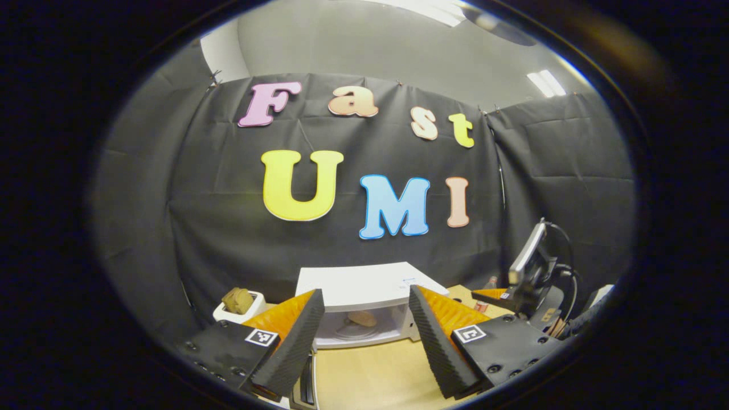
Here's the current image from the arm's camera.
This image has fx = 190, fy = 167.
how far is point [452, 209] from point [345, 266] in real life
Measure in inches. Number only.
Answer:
25.9
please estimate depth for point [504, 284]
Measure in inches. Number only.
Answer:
33.4
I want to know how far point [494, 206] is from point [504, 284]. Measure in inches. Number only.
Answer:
24.3
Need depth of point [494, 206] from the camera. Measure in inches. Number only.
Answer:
39.8
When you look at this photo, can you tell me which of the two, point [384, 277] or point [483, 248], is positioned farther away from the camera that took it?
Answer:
point [483, 248]
